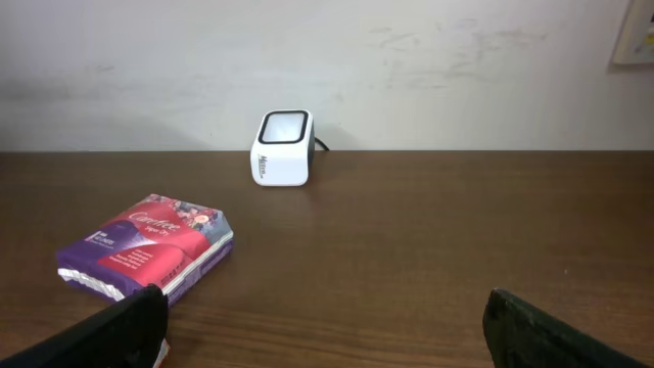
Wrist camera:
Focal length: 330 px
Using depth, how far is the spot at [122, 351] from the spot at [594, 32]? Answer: 66.0 centimeters
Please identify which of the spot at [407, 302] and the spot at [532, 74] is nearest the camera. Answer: The spot at [407, 302]
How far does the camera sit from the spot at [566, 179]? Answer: 48.3 centimeters
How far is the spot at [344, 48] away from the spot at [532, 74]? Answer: 30.5 centimeters
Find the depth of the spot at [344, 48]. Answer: 55.5 centimeters
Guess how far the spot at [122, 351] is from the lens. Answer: 7.6 centimeters
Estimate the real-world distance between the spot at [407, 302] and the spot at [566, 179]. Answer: 34.9 centimeters
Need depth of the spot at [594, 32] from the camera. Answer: 48.6 centimeters
